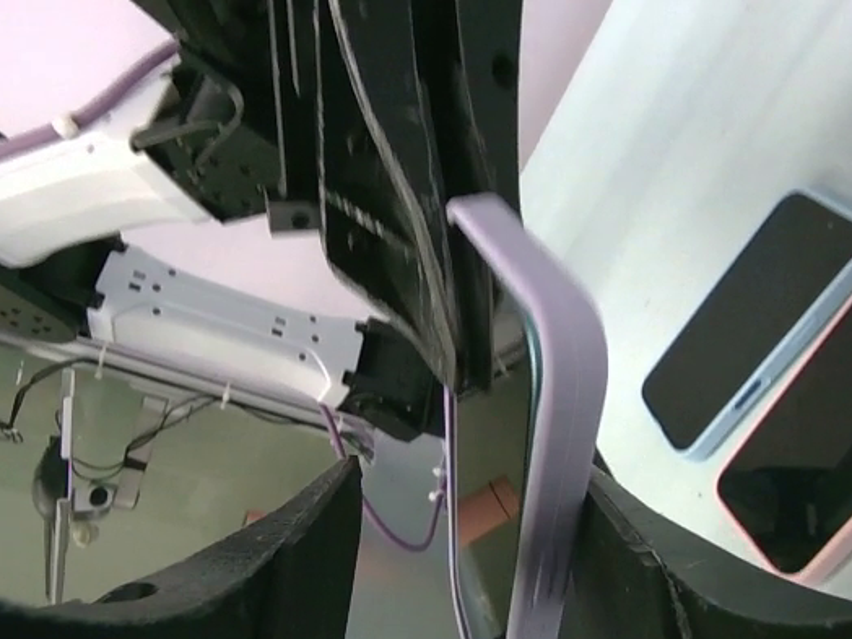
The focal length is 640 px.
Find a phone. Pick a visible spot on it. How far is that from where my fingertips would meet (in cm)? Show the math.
Where the fingertips would meet: pixel (463, 466), depth ≈ 14.9 cm
Phone: pixel (813, 251), depth ≈ 31.5 cm
Ahead = object depth - fingertip depth = 31.5 - 14.9 = 16.6 cm
Right of the fingertips ≈ 17.3 cm
Down from the fingertips ≈ -8.8 cm
Distance = sqrt(ahead^2 + right^2 + down^2) = sqrt(16.6^2 + 17.3^2 + (-8.8)^2) = 25.5 cm
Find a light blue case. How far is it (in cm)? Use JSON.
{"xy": [836, 293], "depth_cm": 29.7}
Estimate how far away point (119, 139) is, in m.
0.30
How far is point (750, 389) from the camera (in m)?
0.32
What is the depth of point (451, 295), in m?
0.15
